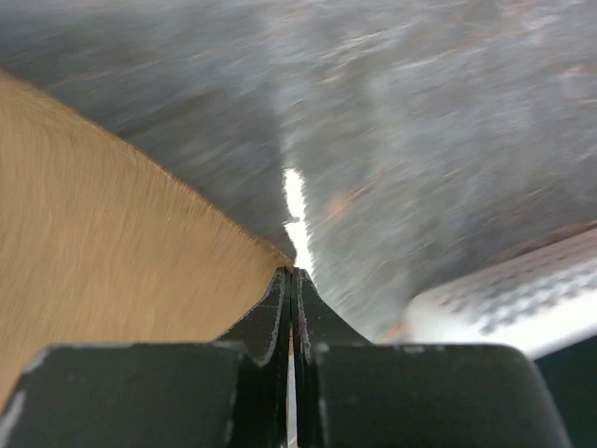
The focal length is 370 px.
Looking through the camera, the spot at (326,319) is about 3.6 inches away.
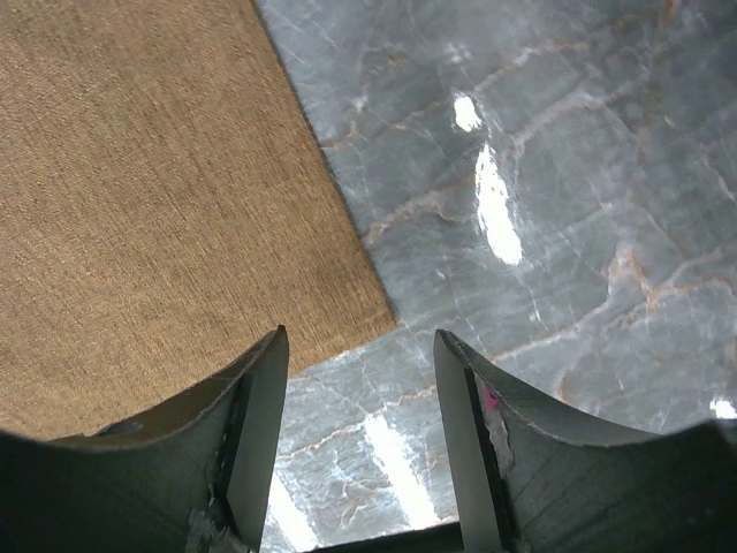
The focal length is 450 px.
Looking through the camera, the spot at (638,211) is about 6.1 inches away.
